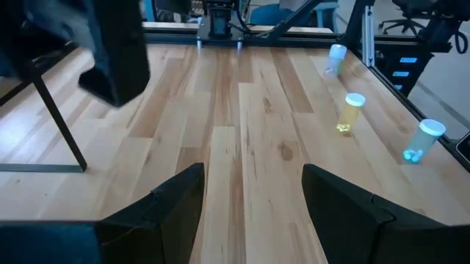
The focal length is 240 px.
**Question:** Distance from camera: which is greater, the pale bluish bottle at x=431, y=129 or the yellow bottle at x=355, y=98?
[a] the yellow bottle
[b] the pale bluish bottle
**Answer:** [a] the yellow bottle

